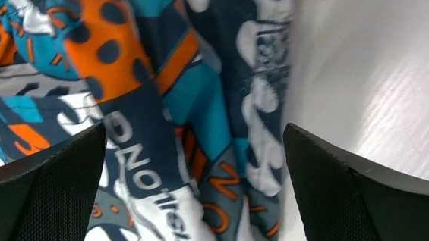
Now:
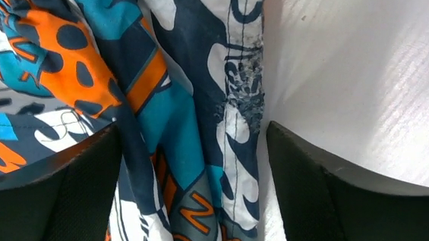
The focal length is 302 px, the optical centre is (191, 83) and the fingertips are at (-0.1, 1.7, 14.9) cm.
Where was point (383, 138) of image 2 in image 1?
[395, 103]
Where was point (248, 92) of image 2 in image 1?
[278, 63]
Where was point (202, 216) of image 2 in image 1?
[230, 184]
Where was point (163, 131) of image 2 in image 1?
[191, 107]
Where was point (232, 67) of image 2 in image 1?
[264, 41]
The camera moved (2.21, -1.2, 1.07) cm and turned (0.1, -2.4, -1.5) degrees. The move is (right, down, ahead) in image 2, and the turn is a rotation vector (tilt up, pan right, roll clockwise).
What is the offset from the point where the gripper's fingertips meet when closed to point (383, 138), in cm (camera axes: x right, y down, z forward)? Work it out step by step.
In image 1: (395, 103)
Lens distortion: small
Corrected for the turn = (395, 103) rotated by (-0.1, 2.4, 1.5) degrees = (413, 110)
Shift in x = 413 - 383 = 30 px
Pixels from centre = 413 - 191 = 222 px
Depth = (focal length * move right - pixels from centre * move ahead) / shift = (302 * 2.21 - 222 * 1.07) / 30 = (667.42 - 237.54) / 30 = 429.88 / 30 = 14.3 cm
Right of the camera ~ 9.4 cm
Down from the camera ~ 2.7 cm
From the fingertips = (right, down, depth) - fingertips = (9.4, 2.7, 14.3) - (-0.1, 1.7, 14.9) = (9.5, 1.0, -0.6) cm
Is that point where the fingertips would close? no
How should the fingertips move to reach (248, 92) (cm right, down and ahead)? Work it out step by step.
In image 1: (278, 63)
Lens distortion: small
Corrected for the turn = (278, 63) rotated by (-0.1, 2.4, 1.5) degrees = (292, 66)
Shift in x = 292 - 248 = 44 px
Pixels from centre = 292 - 191 = 101 px
Depth = (focal length * move right - pixels from centre * move ahead) / shift = (302 * 2.21 - 101 * 1.07) / 44 = (667.42 - 108.07) / 44 = 559.35 / 44 = 12.7 cm
Right of the camera = (x - centre x) * depth / focal length = (248 - 191) * 12.7 / 302 = 2.4 cm
Down from the camera = (y - centre y) * depth / focal length = (92 - 83) * 12.7 / 302 = 0.4 cm
From the fingertips = (right, down, depth) - fingertips = (2.4, 0.4, 12.7) - (-0.1, 1.7, 14.9) = (2.5, -1.3, -2.2) cm
Is that point where the fingertips would close? no
